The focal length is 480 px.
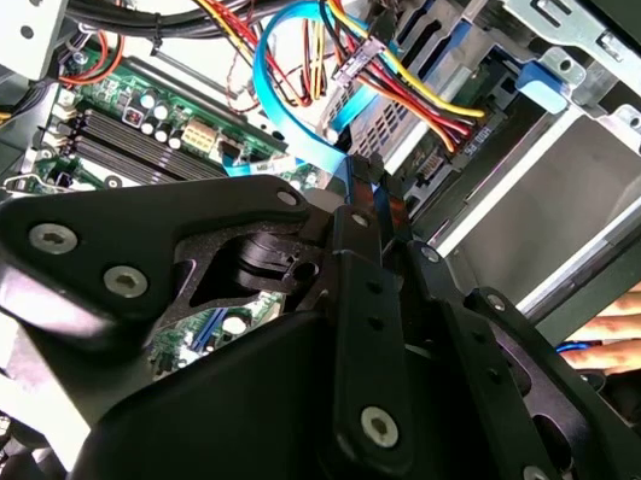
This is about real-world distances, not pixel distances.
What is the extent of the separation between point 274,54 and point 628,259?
0.705 feet

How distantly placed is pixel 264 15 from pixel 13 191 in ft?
0.643

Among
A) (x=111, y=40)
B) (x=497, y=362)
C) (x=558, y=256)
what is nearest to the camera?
(x=497, y=362)

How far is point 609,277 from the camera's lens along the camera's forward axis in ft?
0.588

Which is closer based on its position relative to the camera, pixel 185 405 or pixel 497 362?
pixel 185 405

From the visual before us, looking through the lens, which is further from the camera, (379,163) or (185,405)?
(379,163)

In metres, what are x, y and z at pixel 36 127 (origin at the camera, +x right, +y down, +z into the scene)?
(-0.184, -0.073, 0.310)

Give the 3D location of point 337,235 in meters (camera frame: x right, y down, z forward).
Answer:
(0.004, -0.001, 0.109)

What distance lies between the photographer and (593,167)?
21.3cm

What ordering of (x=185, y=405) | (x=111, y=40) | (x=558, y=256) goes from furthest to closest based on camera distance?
(x=111, y=40) → (x=558, y=256) → (x=185, y=405)

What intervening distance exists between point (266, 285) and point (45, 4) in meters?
0.098

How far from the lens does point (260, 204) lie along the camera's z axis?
10.5 cm

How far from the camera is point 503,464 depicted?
0.222 feet

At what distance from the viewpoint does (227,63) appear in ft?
0.942

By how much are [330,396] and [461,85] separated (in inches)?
5.02

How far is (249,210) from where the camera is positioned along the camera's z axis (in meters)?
0.101

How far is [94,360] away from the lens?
0.233 ft

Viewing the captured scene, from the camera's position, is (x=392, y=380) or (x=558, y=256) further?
(x=558, y=256)

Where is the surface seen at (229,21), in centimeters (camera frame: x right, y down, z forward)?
(-4.0, -9.7, 21.0)

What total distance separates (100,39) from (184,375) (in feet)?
0.805

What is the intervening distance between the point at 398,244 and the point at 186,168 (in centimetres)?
21.9

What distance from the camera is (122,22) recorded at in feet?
0.713

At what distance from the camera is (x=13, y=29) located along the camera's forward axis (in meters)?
0.132
